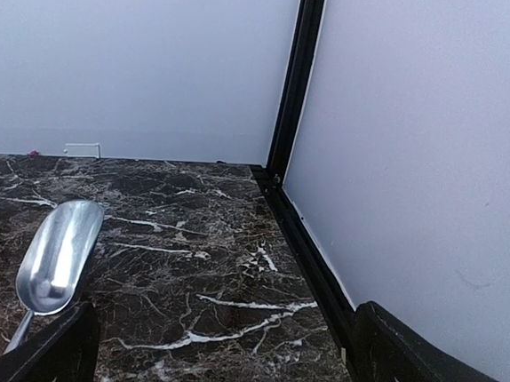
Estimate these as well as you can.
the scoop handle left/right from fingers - Left 5.9 inches
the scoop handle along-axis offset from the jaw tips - 1.9 inches
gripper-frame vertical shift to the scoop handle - Down 3.6 inches
